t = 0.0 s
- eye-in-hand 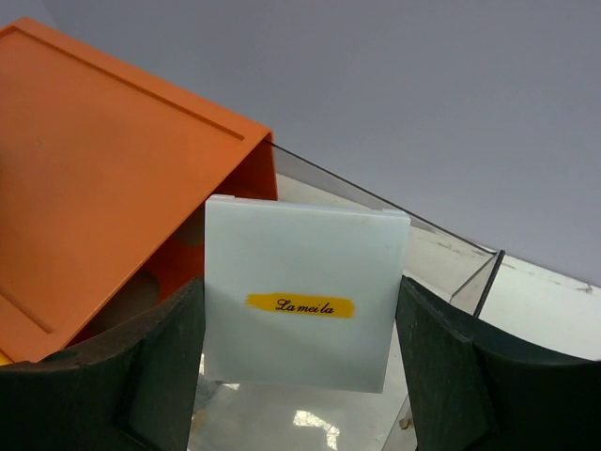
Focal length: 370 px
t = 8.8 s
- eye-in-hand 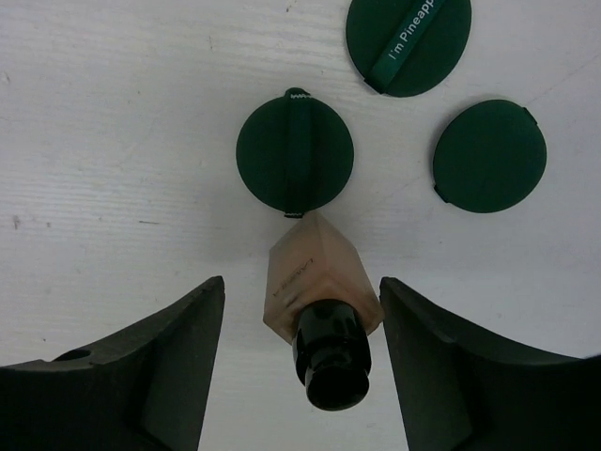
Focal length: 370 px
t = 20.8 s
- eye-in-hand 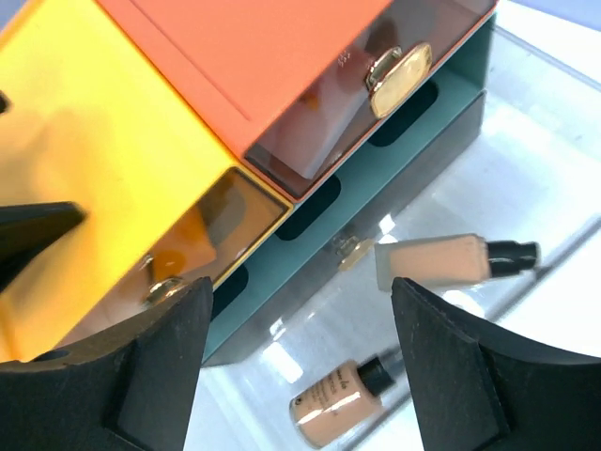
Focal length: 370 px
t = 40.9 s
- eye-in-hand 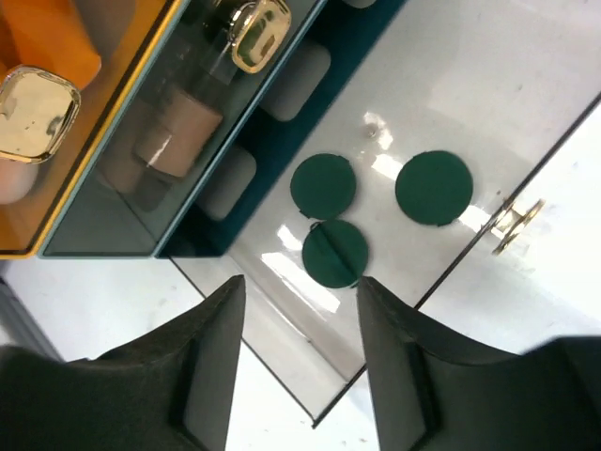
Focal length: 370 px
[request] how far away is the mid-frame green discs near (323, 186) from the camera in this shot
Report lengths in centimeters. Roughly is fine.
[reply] Around 29 cm.
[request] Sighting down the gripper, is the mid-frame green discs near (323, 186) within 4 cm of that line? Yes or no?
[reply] no
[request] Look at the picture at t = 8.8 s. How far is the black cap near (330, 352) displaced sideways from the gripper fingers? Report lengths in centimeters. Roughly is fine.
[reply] About 1 cm right, I think.
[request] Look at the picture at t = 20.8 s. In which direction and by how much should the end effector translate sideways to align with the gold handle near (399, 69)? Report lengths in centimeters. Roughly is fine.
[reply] It comes to 5 cm right.
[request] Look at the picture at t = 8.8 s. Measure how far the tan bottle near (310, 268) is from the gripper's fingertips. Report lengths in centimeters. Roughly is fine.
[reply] Roughly 2 cm.
